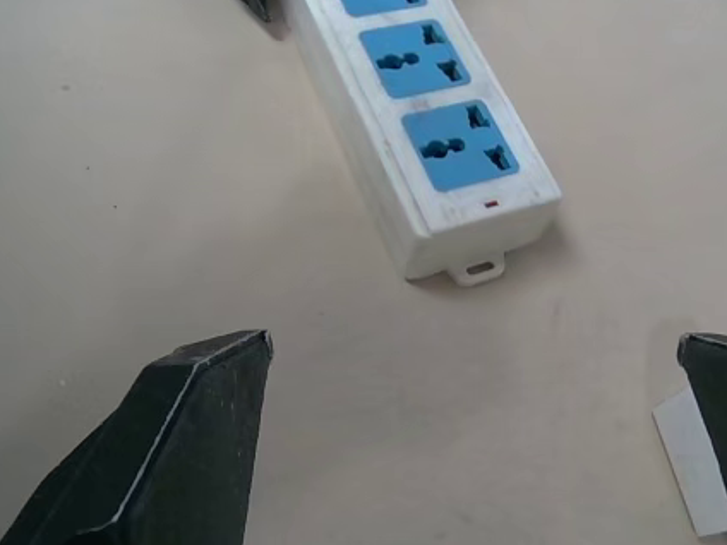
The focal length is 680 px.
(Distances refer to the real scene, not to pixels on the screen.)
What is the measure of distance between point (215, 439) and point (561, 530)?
169 mm

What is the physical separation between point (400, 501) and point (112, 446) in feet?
0.52

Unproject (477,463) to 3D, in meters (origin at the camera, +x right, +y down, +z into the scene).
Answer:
(0.038, 0.063, 0.220)

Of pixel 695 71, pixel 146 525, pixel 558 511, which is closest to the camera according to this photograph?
pixel 146 525

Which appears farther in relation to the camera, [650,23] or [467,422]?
[650,23]

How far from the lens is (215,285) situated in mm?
236

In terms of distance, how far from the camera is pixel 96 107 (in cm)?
26.2

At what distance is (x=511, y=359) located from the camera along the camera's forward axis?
0.24 metres

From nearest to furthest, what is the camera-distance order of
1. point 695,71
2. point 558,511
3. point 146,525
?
point 146,525, point 558,511, point 695,71

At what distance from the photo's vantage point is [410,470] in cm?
21.6

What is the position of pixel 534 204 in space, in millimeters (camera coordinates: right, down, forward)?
(60, -24, 232)

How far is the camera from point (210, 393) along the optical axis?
0.08m

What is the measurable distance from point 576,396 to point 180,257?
14.7 centimetres

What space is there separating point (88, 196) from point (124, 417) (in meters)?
0.19

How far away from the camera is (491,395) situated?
23.2 cm

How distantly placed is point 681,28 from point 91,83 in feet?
0.94

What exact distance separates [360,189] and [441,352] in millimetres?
70

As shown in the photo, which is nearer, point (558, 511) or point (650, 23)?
point (558, 511)

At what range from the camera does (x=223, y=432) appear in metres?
0.08

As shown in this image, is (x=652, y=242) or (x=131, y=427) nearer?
(x=131, y=427)

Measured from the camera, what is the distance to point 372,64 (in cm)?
25.0

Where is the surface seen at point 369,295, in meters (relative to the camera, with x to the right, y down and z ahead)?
(0.003, 0.008, 0.243)

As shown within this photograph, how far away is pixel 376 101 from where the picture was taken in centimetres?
24.2
